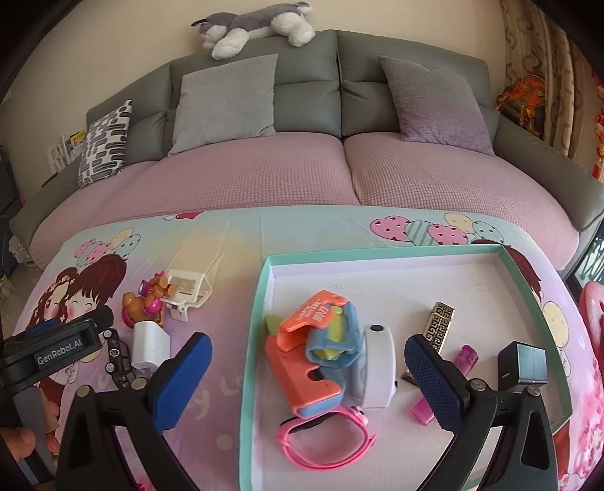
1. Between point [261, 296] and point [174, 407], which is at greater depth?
Point [261, 296].
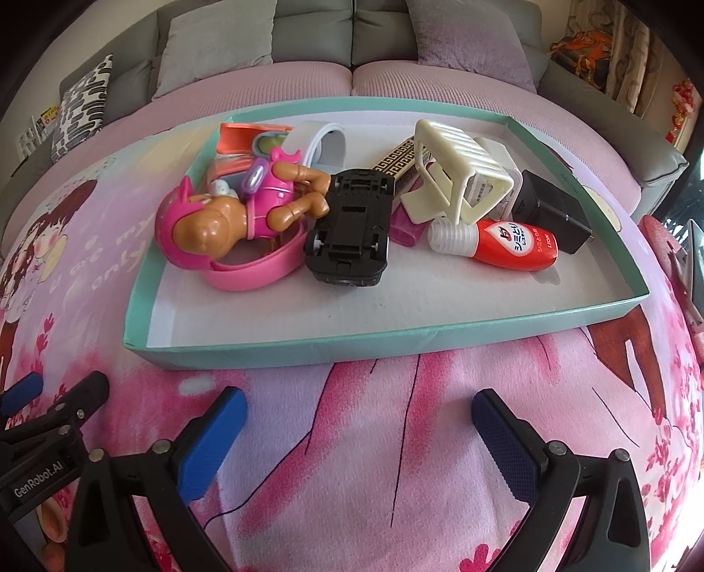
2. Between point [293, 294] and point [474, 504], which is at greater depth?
Point [293, 294].
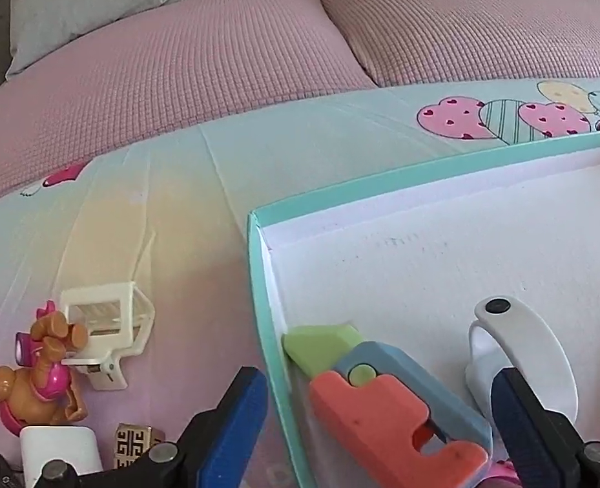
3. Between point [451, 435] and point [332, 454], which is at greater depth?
Point [332, 454].
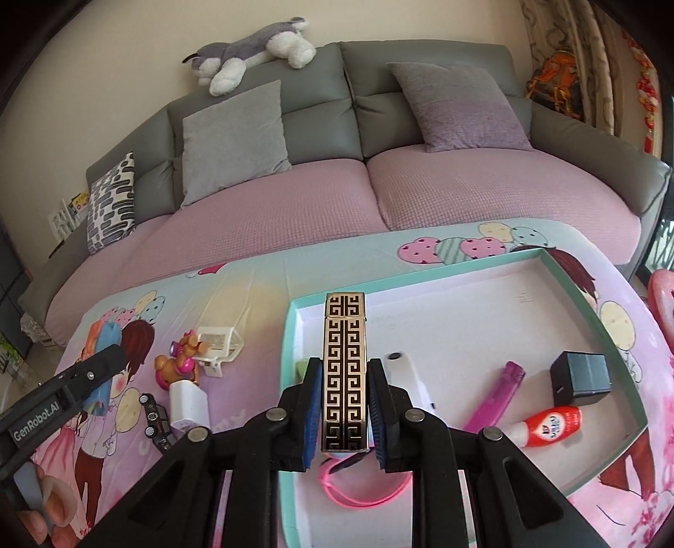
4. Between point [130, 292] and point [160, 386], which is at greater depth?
Point [130, 292].
